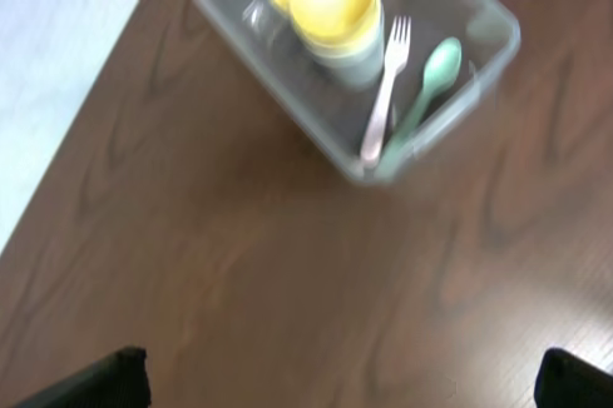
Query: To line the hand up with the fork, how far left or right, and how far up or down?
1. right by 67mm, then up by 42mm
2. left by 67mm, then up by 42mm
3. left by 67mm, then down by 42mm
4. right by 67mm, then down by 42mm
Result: 1
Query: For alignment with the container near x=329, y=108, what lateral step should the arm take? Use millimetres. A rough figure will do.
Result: Left by 9mm
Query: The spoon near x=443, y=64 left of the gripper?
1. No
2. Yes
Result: 1
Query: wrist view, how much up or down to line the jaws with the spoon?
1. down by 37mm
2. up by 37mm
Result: 2
